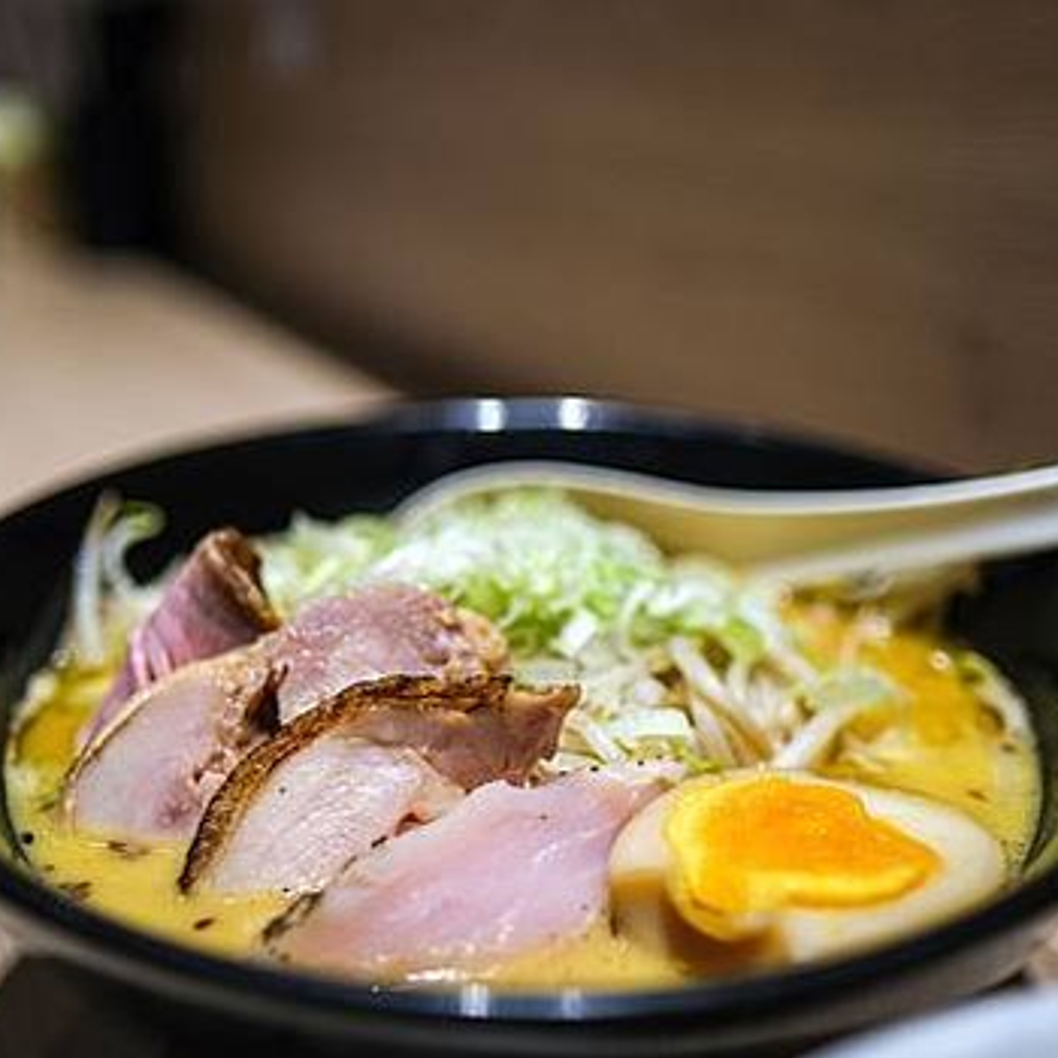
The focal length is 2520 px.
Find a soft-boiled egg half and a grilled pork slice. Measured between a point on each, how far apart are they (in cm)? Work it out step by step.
Soft-boiled egg half: pixel (796, 866), depth ≈ 33.8 cm
Grilled pork slice: pixel (318, 769), depth ≈ 36.2 cm
Difference in the image plane ≈ 6.6 cm
Depth difference = 36.2 − 33.8 = 2.4 cm
Straight-line distance = √(difference in the image plane² + depth difference²) = √(6.6² + 2.4²) = 7.0 cm
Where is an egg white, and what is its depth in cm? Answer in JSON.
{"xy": [799, 923], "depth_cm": 32.6}
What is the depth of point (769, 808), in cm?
35.3
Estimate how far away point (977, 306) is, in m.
0.527
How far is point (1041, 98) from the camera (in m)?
0.503
